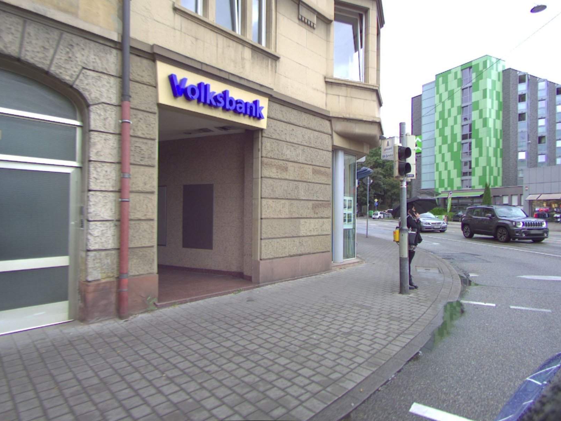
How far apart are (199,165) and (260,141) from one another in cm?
179

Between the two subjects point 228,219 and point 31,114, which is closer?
point 31,114

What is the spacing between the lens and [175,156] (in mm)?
8092

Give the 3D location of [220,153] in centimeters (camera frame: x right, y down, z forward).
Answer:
(-135, -121, 761)

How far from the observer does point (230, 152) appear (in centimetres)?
750

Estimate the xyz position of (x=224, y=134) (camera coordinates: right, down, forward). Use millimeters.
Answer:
(-1223, -1588, 7530)

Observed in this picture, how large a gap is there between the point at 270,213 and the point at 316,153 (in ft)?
6.51

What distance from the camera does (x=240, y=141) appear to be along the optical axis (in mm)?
7430

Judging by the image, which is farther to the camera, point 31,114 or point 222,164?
point 222,164

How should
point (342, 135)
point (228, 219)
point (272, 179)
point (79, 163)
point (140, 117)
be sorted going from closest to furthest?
point (79, 163), point (140, 117), point (272, 179), point (228, 219), point (342, 135)

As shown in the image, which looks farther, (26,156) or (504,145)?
(504,145)

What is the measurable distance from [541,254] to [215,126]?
11266 millimetres

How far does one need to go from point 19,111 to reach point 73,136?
66cm

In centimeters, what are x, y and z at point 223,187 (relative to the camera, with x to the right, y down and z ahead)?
(-125, -48, 756)

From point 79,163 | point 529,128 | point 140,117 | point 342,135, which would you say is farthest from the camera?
point 529,128

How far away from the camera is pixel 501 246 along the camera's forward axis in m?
14.0

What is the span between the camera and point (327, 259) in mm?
8351

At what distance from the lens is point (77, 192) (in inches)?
183

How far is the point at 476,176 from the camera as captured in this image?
5151 centimetres

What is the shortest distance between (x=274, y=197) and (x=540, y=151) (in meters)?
61.8

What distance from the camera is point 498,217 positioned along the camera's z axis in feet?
55.6

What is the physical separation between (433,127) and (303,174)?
57075mm

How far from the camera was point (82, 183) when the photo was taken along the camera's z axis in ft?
15.1
